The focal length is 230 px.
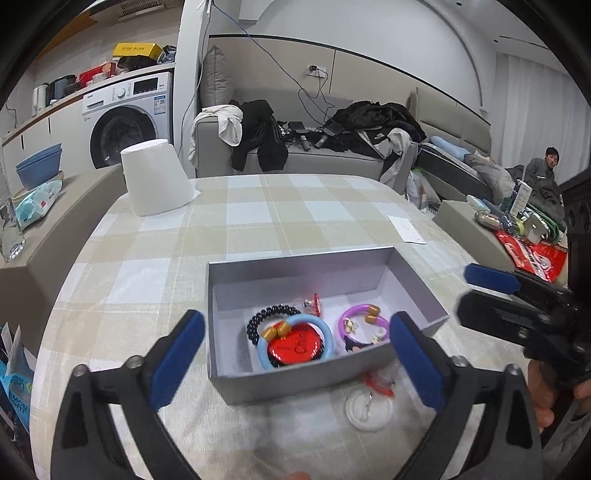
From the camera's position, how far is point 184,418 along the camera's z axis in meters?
0.122

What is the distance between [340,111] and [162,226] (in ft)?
5.183

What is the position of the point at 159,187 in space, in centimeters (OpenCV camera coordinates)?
(-22.9, -11.0, 32.2)

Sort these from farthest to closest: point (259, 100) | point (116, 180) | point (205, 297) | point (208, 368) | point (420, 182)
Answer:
1. point (420, 182)
2. point (259, 100)
3. point (116, 180)
4. point (205, 297)
5. point (208, 368)

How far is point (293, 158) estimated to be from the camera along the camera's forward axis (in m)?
1.102

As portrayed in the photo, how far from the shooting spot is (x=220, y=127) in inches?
35.47

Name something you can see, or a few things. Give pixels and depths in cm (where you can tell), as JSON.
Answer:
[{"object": "red China badge", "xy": [296, 347], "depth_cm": 16.3}, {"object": "white paper slip", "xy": [406, 229], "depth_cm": 38.7}, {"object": "black bead bracelet", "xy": [263, 316]}, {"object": "light-blue bangle", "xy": [325, 334]}, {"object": "purple bangle", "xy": [364, 329]}, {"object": "low bench", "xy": [44, 236]}]

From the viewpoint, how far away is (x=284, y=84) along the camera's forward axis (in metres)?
1.387

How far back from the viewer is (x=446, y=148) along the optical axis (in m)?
1.623

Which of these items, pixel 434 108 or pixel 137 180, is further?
pixel 434 108

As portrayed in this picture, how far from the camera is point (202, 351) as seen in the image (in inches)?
6.81

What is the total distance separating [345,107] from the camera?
152.4 centimetres

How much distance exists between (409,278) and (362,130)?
54.00 inches

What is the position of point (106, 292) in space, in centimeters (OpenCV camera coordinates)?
(-22.3, 4.8, 19.7)

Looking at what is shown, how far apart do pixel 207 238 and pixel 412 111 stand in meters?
2.265

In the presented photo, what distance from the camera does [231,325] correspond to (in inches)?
7.80

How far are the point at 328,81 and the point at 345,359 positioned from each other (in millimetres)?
1975

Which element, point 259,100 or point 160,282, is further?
point 259,100
